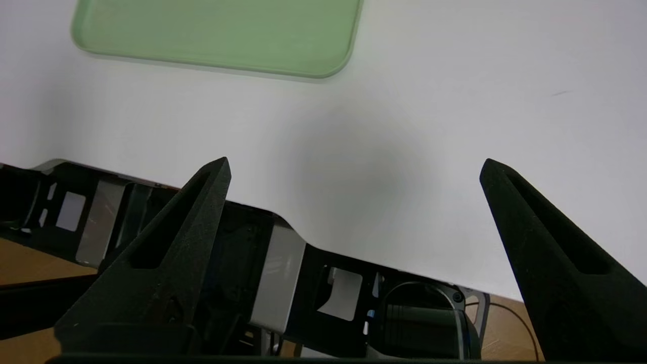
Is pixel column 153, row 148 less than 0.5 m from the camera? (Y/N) Y
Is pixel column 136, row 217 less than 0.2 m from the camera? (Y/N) N
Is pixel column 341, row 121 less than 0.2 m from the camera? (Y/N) N
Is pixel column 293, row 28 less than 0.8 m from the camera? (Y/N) Y
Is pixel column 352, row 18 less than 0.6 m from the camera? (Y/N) Y
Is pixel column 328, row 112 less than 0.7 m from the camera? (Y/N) Y
